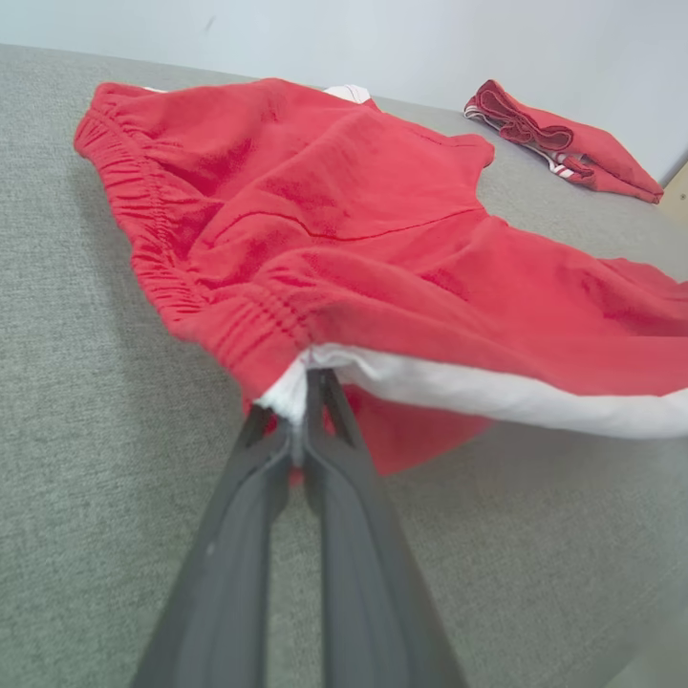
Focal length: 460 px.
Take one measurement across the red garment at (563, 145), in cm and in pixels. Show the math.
Physical span ≈ 24.4 cm
Edges: (468, 102), (662, 190)
Apparent span = √((662 - 468)² + (190 - 102)²) = 213 px
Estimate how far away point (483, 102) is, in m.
0.517
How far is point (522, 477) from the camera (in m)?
0.195
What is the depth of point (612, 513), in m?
0.204
